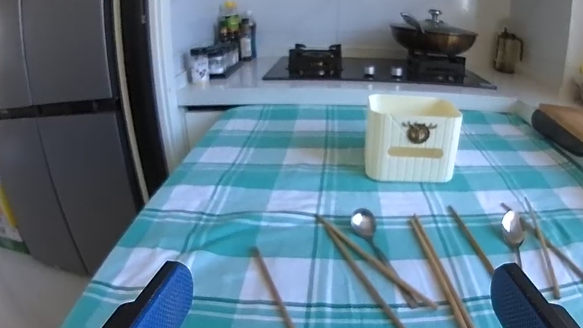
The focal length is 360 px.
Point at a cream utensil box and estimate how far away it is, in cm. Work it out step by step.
Pixel: (411, 134)
Edges: (365, 136), (458, 142)
Apparent size = sqrt((458 - 365)^2 + (142 - 136)^2) = 93 px
True size ≈ 15.9 cm
Depth = focal length * true size / apparent size = 360 * 15.9 / 93 = 61.5 cm
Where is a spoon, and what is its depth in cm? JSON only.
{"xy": [511, 228], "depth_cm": 46.8}
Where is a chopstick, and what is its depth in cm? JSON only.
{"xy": [286, 317], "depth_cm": 34.6}
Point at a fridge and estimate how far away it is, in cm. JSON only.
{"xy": [48, 85], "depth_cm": 86.9}
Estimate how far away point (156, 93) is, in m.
0.89
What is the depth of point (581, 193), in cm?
57.6
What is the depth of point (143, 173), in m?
0.99
